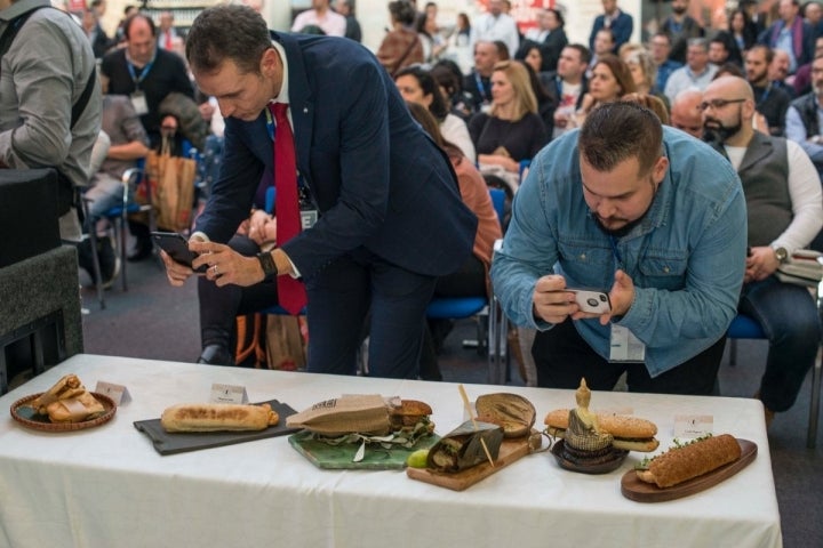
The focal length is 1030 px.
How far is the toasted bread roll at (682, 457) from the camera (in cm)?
167.8
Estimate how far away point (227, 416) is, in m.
1.90
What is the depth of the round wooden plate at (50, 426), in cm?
197.5
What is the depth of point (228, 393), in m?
2.04
